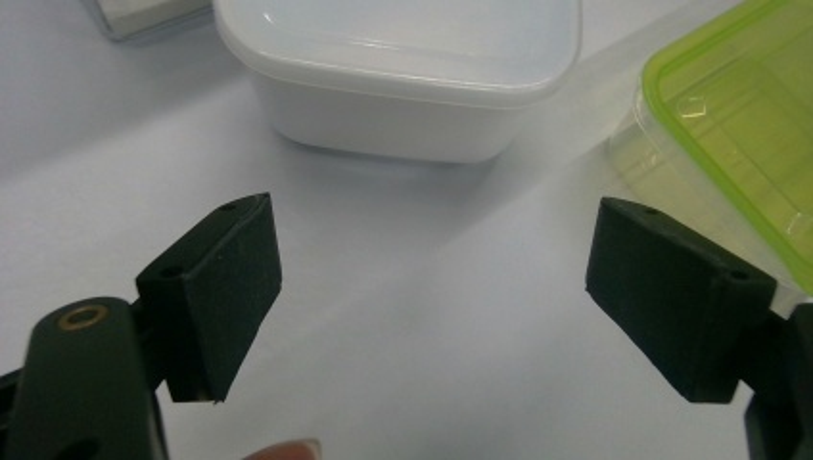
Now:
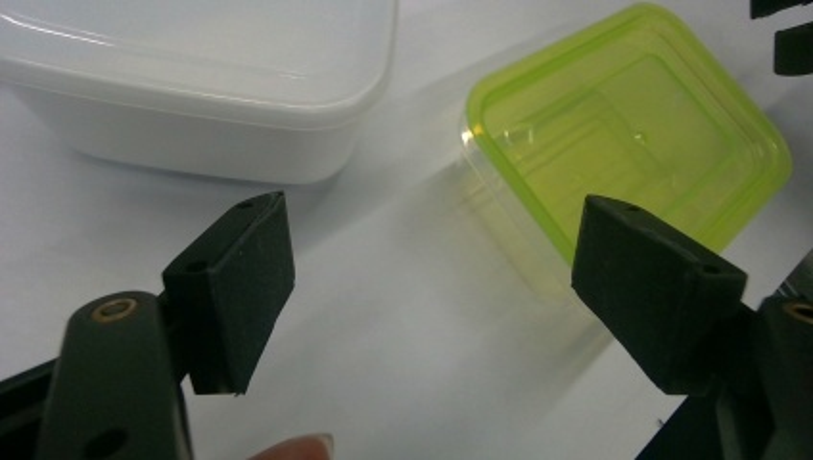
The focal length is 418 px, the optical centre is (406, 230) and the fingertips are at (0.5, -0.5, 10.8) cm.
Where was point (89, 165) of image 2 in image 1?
[287, 147]
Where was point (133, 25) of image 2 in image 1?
[352, 20]
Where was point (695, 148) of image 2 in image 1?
out of view
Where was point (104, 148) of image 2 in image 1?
[304, 131]
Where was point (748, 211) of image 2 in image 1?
out of view
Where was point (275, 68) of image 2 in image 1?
[475, 53]
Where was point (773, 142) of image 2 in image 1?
out of view
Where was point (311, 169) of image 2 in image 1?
[482, 148]
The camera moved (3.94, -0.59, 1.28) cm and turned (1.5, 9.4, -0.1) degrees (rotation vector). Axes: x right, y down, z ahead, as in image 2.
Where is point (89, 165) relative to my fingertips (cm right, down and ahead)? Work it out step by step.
Match in image 1: (287, 147)
Lens distortion: small
Corrected for the turn = (287, 147) rotated by (-1.5, -9.4, 0.1) degrees = (209, 153)
Shift in x = 209 - 89 = 120 px
Pixels from centre = 209 - 406 = -197 px
Depth = (focal length * move right - pixels from centre * move ahead) / shift = (418 * 3.94 - (-197) * 1.28) / 120 = (1646.92 - (-252.16)) / 120 = 1899.08 / 120 = 15.8 cm
Right of the camera ~ -12.2 cm
Down from the camera ~ -2.5 cm
From the fingertips = (right, down, depth) - fingertips = (-12.2, -2.5, 15.8) - (0.5, -0.5, 10.8) = (-12.7, -2.0, 5.0) cm
Is that point where the fingertips would close? no
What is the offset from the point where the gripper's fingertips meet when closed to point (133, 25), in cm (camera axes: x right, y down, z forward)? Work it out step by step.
Match in image 1: (352, 20)
Lens distortion: small
Corrected for the turn = (352, 20) rotated by (-1.5, -9.4, 0.1) degrees = (282, 26)
Shift in x = 282 - 133 = 149 px
Pixels from centre = 282 - 406 = -124 px
Depth = (focal length * move right - pixels from centre * move ahead) / shift = (418 * 3.94 - (-124) * 1.28) / 149 = (1646.92 - (-158.72)) / 149 = 1805.64 / 149 = 12.1 cm
Right of the camera = (x - centre x) * depth / focal length = (133 - 406) * 12.1 / 418 = -7.9 cm
Down from the camera = (y - centre y) * depth / focal length = (25 - 230) * 12.1 / 418 = -5.9 cm
From the fingertips = (right, down, depth) - fingertips = (-7.9, -5.9, 12.1) - (0.5, -0.5, 10.8) = (-8.4, -5.4, 1.3) cm
Is that point where the fingertips would close? no
